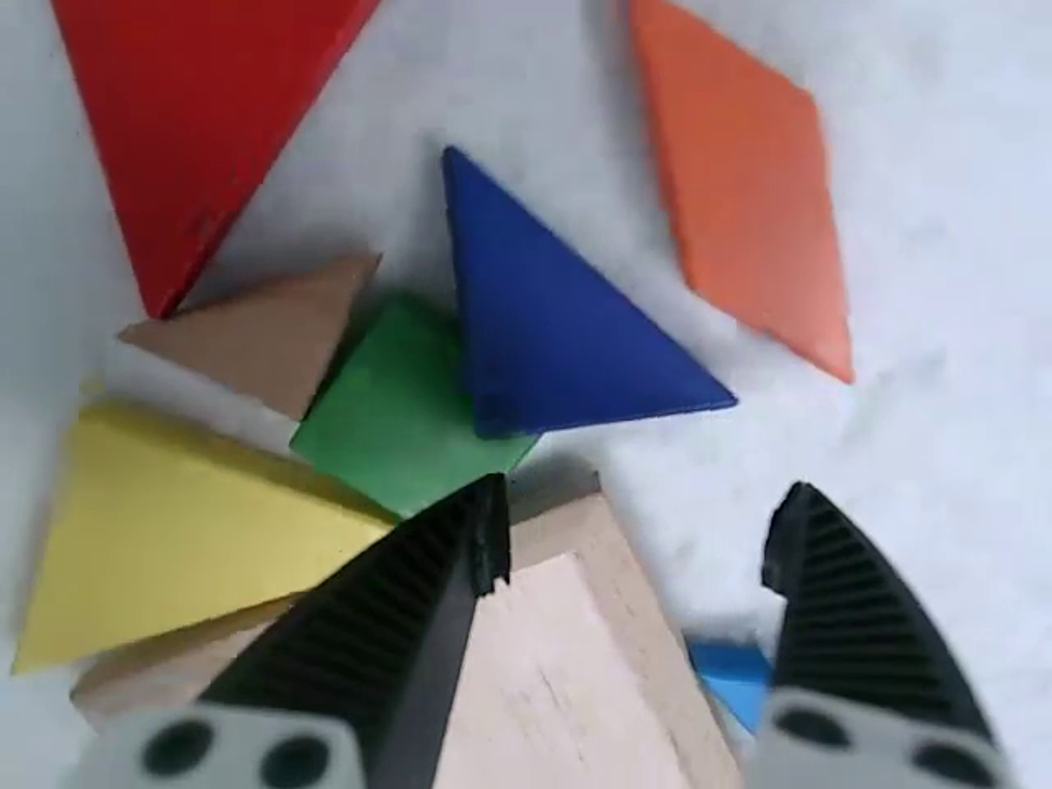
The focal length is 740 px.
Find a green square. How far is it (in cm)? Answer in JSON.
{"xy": [395, 411], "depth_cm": 12.9}
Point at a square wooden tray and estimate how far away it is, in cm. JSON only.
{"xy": [559, 658], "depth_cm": 15.8}
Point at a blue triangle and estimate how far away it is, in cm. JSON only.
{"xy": [551, 329], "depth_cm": 12.3}
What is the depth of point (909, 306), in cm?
13.4
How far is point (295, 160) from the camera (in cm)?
12.1
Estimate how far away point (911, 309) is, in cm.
13.4
